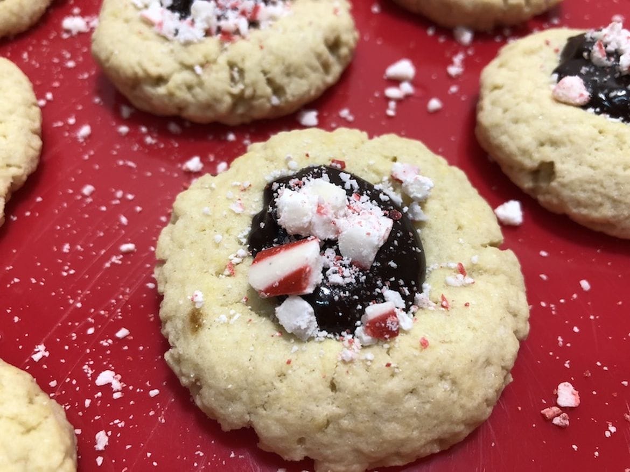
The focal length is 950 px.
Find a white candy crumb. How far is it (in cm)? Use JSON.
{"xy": [297, 317], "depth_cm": 14.6}
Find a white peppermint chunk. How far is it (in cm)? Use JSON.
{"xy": [295, 211], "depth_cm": 14.8}
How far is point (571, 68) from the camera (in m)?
0.179
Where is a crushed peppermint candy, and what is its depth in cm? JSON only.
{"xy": [571, 91], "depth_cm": 17.4}
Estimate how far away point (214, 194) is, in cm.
16.7
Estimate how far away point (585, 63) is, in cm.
17.8
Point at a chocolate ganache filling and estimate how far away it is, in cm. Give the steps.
Location: (369, 281)
Endpoints: (263, 194), (413, 299)
Span in the image = sqrt((413 - 263)^2 + (299 - 194)^2) = 183 px
Real span ≈ 2.9 cm
Depth = focal length * real span / span in the image = 950 * 2.9 / 183 = 15.1 cm
